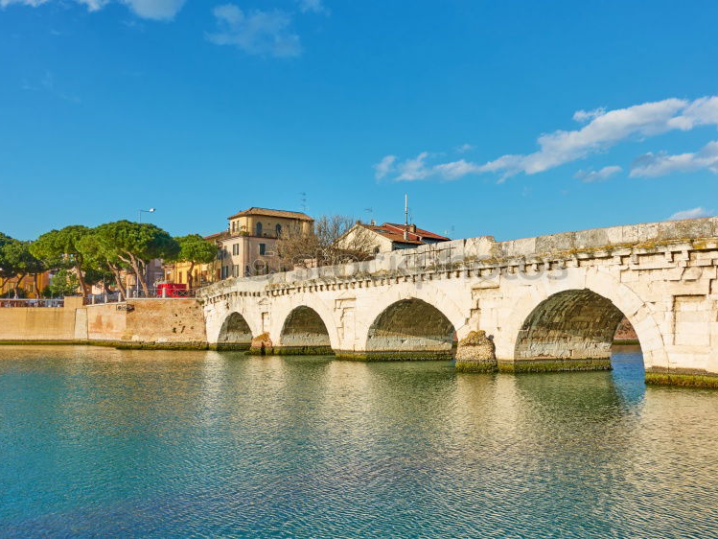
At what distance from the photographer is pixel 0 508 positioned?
37.5ft

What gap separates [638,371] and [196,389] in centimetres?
1894

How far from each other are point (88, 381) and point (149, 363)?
10024 millimetres

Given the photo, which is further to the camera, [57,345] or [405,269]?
[57,345]

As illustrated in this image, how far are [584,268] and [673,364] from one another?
4.45m

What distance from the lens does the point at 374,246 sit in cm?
7093

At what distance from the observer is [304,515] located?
1061 centimetres

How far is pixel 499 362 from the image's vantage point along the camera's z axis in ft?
92.0

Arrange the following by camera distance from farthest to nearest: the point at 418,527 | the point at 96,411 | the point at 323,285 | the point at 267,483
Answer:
the point at 323,285 > the point at 96,411 > the point at 267,483 > the point at 418,527

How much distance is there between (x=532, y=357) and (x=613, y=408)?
8.24m

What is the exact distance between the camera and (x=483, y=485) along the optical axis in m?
11.8

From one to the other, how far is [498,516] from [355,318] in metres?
27.2

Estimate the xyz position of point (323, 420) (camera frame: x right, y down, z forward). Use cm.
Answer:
(-93, 403, 1904)

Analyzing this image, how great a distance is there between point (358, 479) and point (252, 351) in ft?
115

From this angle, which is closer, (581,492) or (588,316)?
(581,492)

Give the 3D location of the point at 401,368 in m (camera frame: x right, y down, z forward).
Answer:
(2.02, 4.72, 33.69)

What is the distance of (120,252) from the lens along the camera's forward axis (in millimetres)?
67731

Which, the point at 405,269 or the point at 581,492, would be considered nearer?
the point at 581,492

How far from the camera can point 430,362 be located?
3805 centimetres

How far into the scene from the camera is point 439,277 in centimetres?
3059

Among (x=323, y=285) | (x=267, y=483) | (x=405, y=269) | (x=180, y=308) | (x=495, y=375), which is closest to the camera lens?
(x=267, y=483)

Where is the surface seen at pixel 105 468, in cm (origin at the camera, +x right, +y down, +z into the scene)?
(-485, 382, 1399)

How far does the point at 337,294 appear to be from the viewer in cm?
3828
